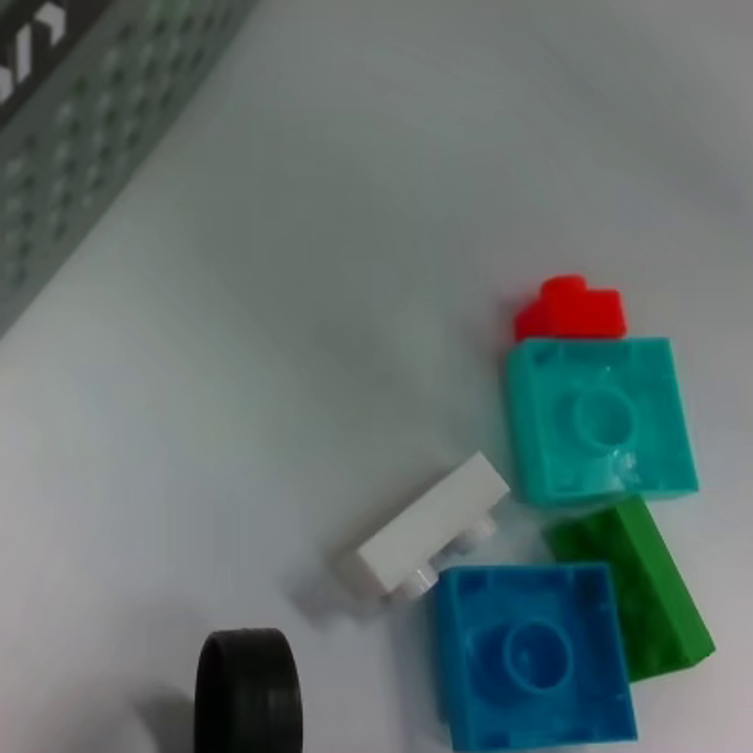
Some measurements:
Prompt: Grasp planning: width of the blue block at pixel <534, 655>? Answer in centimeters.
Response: Approximately 3 cm.

